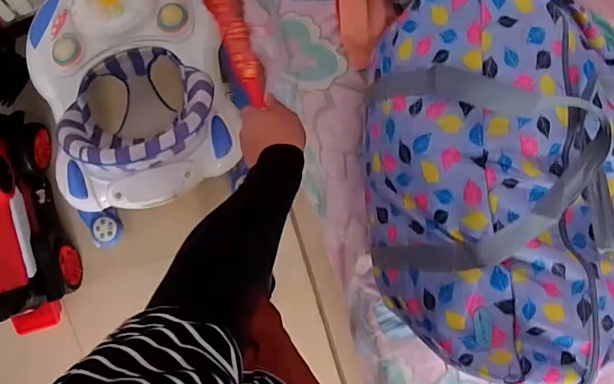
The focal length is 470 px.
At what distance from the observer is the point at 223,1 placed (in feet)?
2.307

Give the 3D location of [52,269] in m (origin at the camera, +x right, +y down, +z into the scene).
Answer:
(-0.693, 0.196, 1.137)

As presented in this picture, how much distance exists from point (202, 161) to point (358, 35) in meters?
0.430

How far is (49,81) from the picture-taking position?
914 mm

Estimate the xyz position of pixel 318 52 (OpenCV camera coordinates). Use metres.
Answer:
(0.019, -0.227, 0.743)

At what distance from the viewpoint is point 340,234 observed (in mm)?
788

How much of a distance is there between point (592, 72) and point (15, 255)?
124.1cm

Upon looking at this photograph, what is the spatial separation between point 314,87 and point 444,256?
0.361 metres

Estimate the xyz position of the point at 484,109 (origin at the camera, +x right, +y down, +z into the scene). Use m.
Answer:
(0.188, -0.091, 0.474)

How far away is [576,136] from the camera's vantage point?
466 mm

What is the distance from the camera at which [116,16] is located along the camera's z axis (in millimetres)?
908

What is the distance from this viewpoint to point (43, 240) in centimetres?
115.1

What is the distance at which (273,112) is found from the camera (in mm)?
627

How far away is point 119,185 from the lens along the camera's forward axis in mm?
946

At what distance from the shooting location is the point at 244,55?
671 millimetres

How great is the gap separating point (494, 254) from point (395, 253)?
153mm

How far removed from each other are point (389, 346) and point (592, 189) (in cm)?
44.1
